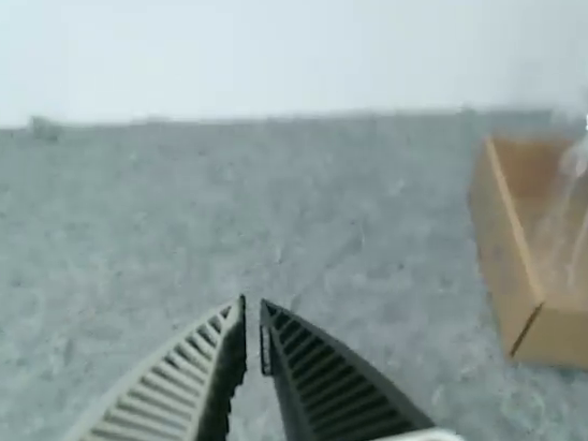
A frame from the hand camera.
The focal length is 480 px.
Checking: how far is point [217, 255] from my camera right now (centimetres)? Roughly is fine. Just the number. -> 38
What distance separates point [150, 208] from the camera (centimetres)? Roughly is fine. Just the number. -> 42
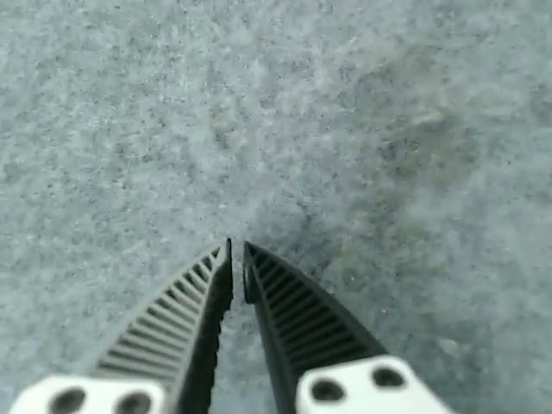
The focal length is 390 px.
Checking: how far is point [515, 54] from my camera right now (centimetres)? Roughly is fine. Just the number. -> 16
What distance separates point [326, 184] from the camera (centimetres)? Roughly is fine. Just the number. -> 16
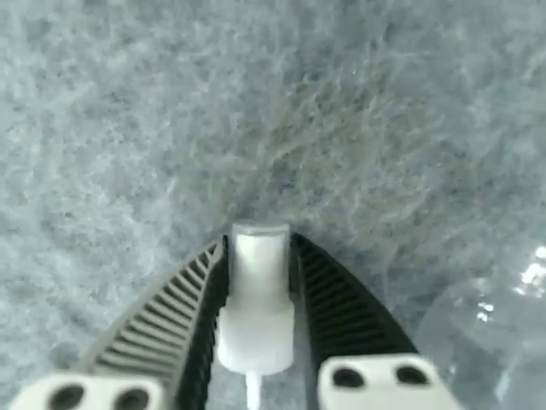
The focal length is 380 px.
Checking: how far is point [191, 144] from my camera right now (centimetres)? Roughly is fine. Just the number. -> 11
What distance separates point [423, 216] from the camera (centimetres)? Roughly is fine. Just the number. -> 12
